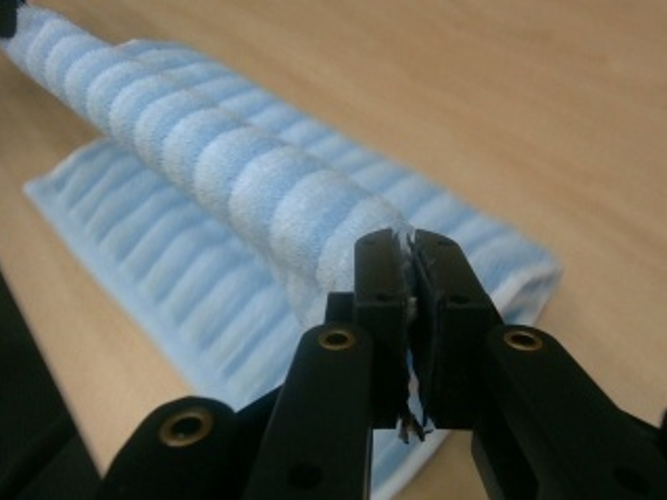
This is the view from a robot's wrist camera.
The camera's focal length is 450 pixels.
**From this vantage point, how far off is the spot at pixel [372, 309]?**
8 cm

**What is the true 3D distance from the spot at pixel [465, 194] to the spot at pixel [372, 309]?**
17 cm

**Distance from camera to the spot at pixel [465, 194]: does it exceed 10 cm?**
Yes

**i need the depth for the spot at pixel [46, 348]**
22 cm

